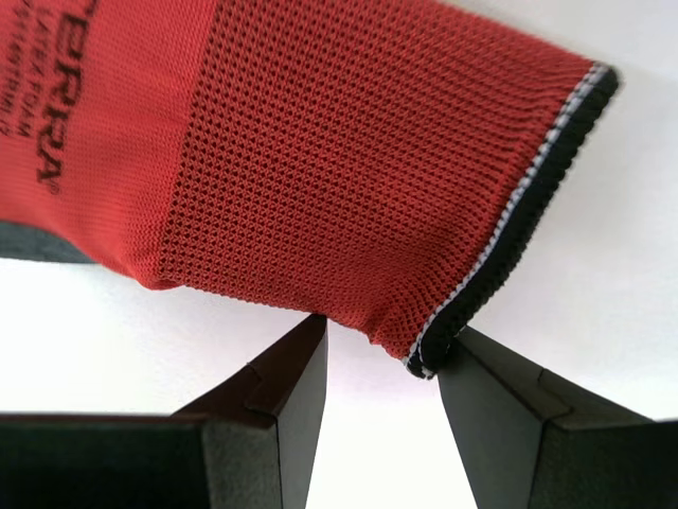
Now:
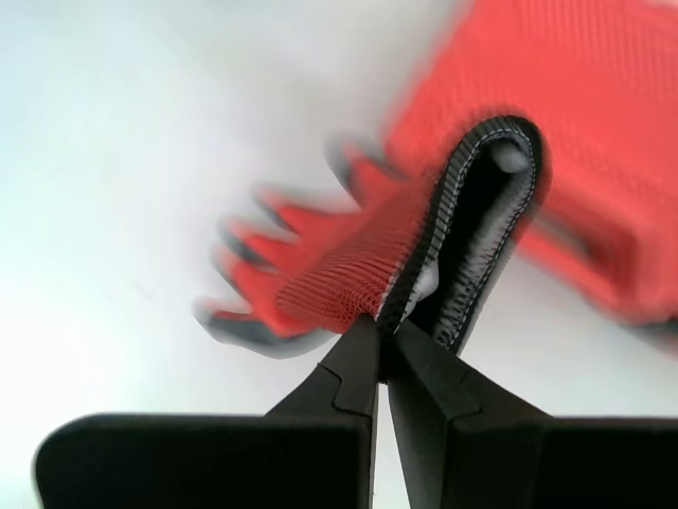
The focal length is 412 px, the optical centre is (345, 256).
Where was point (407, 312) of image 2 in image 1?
on the gripper
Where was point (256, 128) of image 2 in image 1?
out of view
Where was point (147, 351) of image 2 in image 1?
out of view
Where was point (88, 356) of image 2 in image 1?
out of view
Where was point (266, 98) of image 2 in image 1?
out of view
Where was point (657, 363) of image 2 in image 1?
out of view
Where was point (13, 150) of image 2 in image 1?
out of view
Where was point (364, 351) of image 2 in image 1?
on the gripper
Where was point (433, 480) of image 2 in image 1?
on the gripper
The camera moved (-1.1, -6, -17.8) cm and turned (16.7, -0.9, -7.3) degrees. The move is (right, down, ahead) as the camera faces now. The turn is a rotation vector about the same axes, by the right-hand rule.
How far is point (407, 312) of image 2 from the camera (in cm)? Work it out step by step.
Match in image 1: it moves with the camera, so can't triangulate
Depth ≈ 10.7 cm
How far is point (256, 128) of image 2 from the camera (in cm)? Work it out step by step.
Match in image 1: out of view, so can't triangulate
Depth ≈ 29.4 cm
